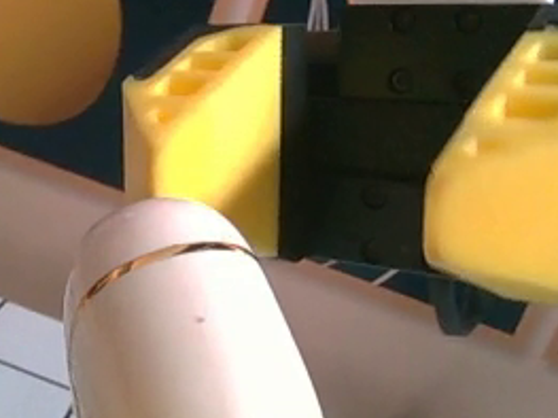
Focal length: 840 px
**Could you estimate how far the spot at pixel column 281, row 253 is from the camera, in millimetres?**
217 millimetres

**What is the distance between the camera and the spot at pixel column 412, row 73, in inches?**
8.4 inches

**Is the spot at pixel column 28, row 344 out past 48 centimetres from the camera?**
yes

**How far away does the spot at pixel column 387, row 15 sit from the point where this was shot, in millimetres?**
213 millimetres

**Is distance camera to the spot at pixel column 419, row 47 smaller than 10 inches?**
yes

